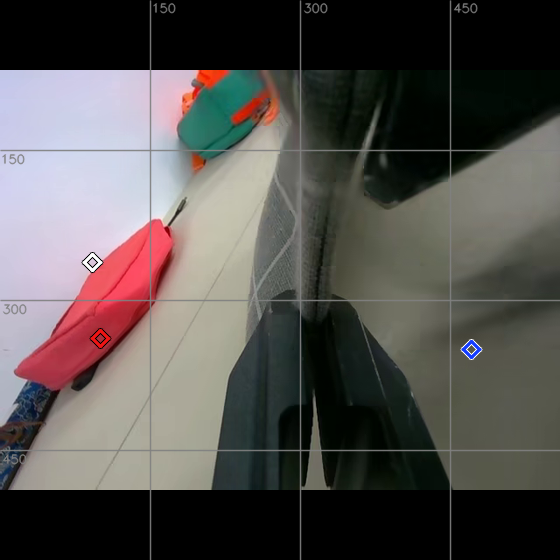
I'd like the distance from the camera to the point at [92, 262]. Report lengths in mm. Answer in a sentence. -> The point at [92, 262] appears at a camera distance of 592 millimetres.
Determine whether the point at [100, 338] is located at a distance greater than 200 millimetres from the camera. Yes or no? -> Yes.
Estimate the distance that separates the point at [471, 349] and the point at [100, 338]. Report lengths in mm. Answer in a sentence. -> The actual distance between the point at [471, 349] and the point at [100, 338] is close to 357 millimetres.
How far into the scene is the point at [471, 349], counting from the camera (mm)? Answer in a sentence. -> The z-distance from the camera to the point at [471, 349] is 97 millimetres.
